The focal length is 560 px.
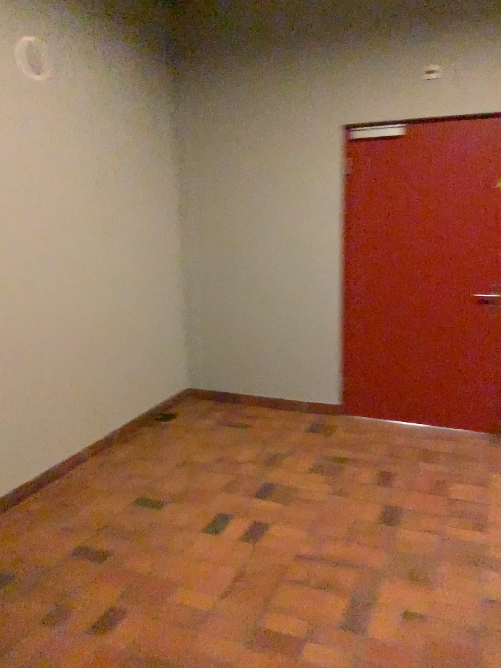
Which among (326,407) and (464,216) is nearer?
(464,216)

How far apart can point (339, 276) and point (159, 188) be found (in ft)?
5.04

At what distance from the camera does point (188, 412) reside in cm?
444

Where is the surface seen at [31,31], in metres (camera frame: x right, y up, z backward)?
(-1.21, 1.63, -3.07)

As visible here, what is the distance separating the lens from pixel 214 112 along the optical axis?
4.29 meters

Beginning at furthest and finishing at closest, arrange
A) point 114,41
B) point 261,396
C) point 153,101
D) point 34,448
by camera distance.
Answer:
point 261,396 → point 153,101 → point 114,41 → point 34,448

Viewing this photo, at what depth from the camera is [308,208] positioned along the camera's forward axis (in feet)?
13.7

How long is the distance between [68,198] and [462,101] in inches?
103

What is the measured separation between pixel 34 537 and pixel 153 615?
0.90 m

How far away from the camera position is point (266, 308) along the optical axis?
4.48 m

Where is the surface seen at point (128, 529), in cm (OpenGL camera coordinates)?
(-62, -104, -284)

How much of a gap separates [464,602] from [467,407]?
199 centimetres

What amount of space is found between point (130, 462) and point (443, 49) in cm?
337

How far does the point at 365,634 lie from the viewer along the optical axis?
212cm

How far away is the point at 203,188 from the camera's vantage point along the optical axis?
4.44 metres

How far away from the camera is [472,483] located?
331 centimetres

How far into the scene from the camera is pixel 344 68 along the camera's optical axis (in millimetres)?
3875

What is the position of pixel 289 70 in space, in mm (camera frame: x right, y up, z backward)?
(291, 1854, -4023)

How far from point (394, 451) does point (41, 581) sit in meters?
2.29

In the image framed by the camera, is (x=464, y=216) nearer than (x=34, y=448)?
No

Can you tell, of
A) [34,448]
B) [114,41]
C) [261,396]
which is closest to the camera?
[34,448]

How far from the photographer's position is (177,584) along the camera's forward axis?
7.93 feet

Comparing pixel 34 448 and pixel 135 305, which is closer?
pixel 34 448
